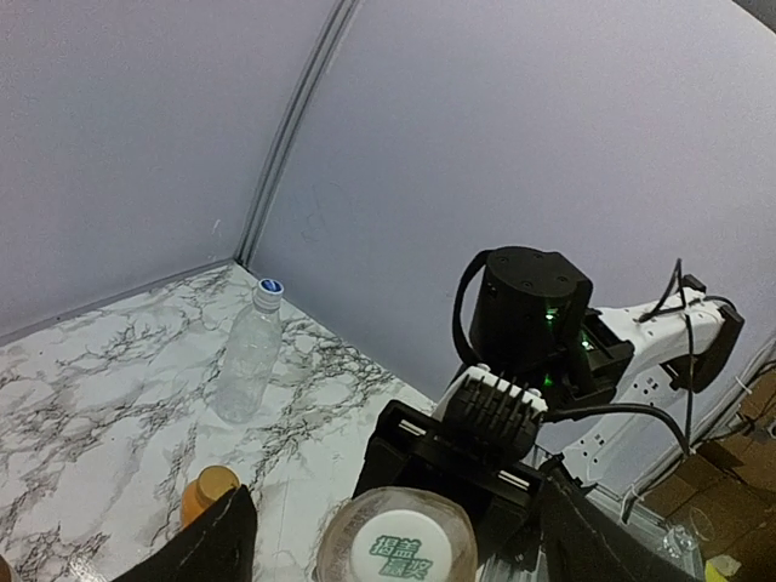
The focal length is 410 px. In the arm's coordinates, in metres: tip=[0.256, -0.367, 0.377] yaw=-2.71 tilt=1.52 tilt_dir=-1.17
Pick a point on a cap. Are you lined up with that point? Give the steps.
Cap: at (268, 296)
Spot straight below the gripper: (372, 540)
Gap right in the image ≈ -0.079 m
Gap up in the image ≈ 0.330 m
Image right, in the arm's axes = (cos(yaw), sin(yaw)) = (cos(-2.71), sin(-2.71)) = (-0.908, -0.418)
Image up, in the arm's axes = (-sin(yaw), cos(yaw)) = (0.418, -0.908)
Move = gap right * image right + gap up * image up = -0.079 * (-0.908, -0.418) + 0.330 * (0.418, -0.908) = (0.210, -0.267) m
Target = tip + move = (0.256, -0.367) + (0.210, -0.267) = (0.466, -0.634) m
Length of the move = sqrt(0.210^2 + (-0.267)^2) = 0.340 m
Lined up (within 0.02 m)? 0.340 >= 0.02, so no
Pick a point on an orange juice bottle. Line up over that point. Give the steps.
Orange juice bottle: at (216, 479)
Spot straight below the gripper: (372, 540)
Gap right in the image ≈ -0.059 m
Gap up in the image ≈ 0.149 m
Image right, in the arm's axes = (cos(yaw), sin(yaw)) = (cos(-2.71), sin(-2.71)) = (-0.908, -0.418)
Image up, in the arm's axes = (-sin(yaw), cos(yaw)) = (0.418, -0.908)
Move = gap right * image right + gap up * image up = -0.059 * (-0.908, -0.418) + 0.149 * (0.418, -0.908) = (0.116, -0.111) m
Target = tip + move = (0.256, -0.367) + (0.116, -0.111) = (0.372, -0.478) m
Length of the move = sqrt(0.116^2 + (-0.111)^2) = 0.161 m
Already lined up (within 0.02 m)? 0.161 >= 0.02, so no
